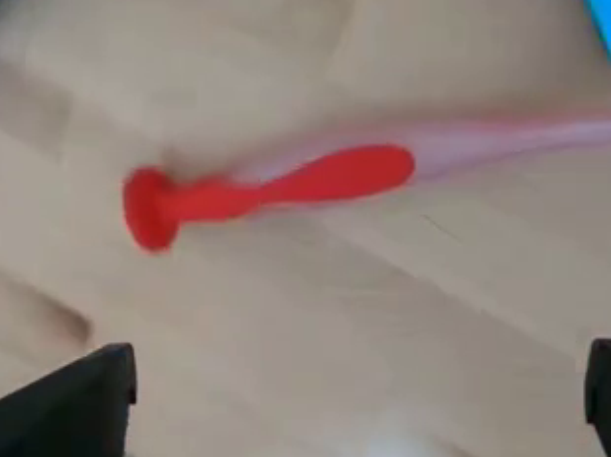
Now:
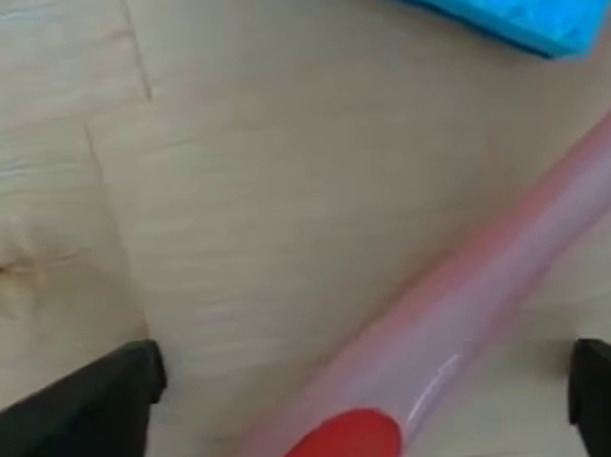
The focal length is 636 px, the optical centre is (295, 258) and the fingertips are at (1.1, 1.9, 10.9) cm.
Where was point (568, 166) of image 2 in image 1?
[586, 117]
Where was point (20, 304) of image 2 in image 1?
out of view
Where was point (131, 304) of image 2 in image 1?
[345, 23]
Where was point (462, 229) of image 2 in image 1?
[518, 106]
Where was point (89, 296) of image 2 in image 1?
[328, 3]
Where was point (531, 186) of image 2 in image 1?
[568, 110]
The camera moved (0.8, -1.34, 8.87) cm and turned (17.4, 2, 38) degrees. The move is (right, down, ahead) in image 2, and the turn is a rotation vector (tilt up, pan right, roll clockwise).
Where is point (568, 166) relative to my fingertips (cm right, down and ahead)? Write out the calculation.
In image 1: (586, 117)
Lens distortion: small
With the camera's turn undone = (586, 117) rotated by (-17.4, -2, -38) degrees = (467, 168)
Parallax in x = 467 - 568 = -101 px
Pixels from centre = 467 - 295 = 172 px
Depth = (focal length × move right - pixels from centre × move ahead) / parallax = (636 × 0.8 - 172 × 8.87) / (-101) = (508.8 - 1525.64) / (-101) = -1016.84 / (-101) = 10.1 cm
Right of the camera = (x - centre x) × depth / focal length = (568 - 295) × 10.1 / 636 = 4.3 cm
Down from the camera = (y - centre y) × depth / focal length = (166 - 258) × 10.1 / 636 = -1.5 cm
Offset = (right, down, depth) - fingertips = (4.3, -1.5, 10.1) - (1.1, 1.9, 10.9) = (3.2, -3.4, -0.8) cm
Is that point where the fingertips would close? no
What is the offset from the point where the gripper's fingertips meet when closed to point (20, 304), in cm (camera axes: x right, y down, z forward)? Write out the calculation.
In image 1: out of view, so can't triangulate
Estimated depth ≈ 10.2 cm
Right of the camera = (x - centre x) × depth / focal length = (20 - 295) × 10.2 / 636 = -4.4 cm
Down from the camera = (y - centre y) × depth / focal length = (304 - 258) × 10.2 / 636 = 0.7 cm
Offset = (right, down, depth) - fingertips = (-4.4, 0.7, 10.2) - (1.1, 1.9, 10.9) = (-5.5, -1.2, -0.7) cm
Is that point where the fingertips would close? no
